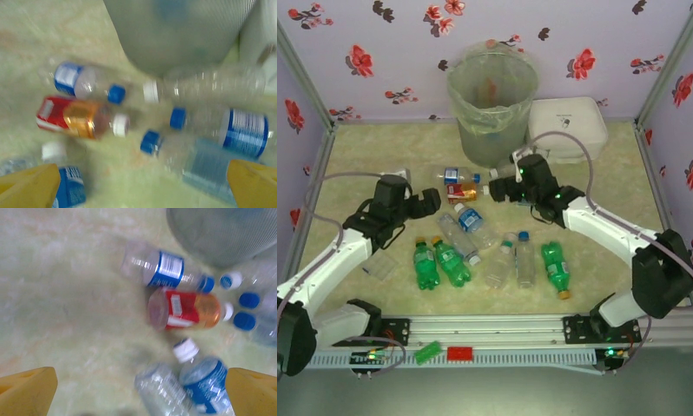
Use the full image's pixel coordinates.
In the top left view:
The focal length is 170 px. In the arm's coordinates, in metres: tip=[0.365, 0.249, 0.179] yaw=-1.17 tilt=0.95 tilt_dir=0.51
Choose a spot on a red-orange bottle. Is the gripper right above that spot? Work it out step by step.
Red-orange bottle: at (80, 114)
Spot straight below the gripper: (160, 186)
Gap right in the picture ≈ -0.100 m
Gap up in the picture ≈ 0.088 m
Picture right, in the arm's axes = (cos(yaw), sin(yaw)) = (cos(-1.17), sin(-1.17)) = (0.390, -0.921)
Picture up, in the arm's axes = (-sin(yaw), cos(yaw)) = (0.921, 0.390)
Move = gap right × picture right + gap up × picture up = -0.100 × (0.390, -0.921) + 0.088 × (0.921, 0.390) = (0.042, 0.126) m
New position = tip + move = (0.365, 0.249) + (0.042, 0.126) = (0.407, 0.375) m
Length of the move = √(0.042² + 0.126²) = 0.133 m
Lined up (within 0.02 m)? 0.133 ≥ 0.02, so no
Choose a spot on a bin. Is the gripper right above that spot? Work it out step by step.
Bin: at (182, 31)
Spot straight below the gripper: (160, 186)
Gap right in the picture ≈ 0.044 m
Gap up in the picture ≈ 0.158 m
Picture right, in the arm's axes = (cos(yaw), sin(yaw)) = (cos(-1.17), sin(-1.17)) = (0.390, -0.921)
Picture up, in the arm's axes = (-sin(yaw), cos(yaw)) = (0.921, 0.390)
Move = gap right × picture right + gap up × picture up = 0.044 × (0.390, -0.921) + 0.158 × (0.921, 0.390) = (0.163, 0.021) m
New position = tip + move = (0.365, 0.249) + (0.163, 0.021) = (0.528, 0.270) m
Length of the move = √(0.163² + 0.021²) = 0.164 m
Lined up (within 0.02 m)? 0.164 ≥ 0.02, so no
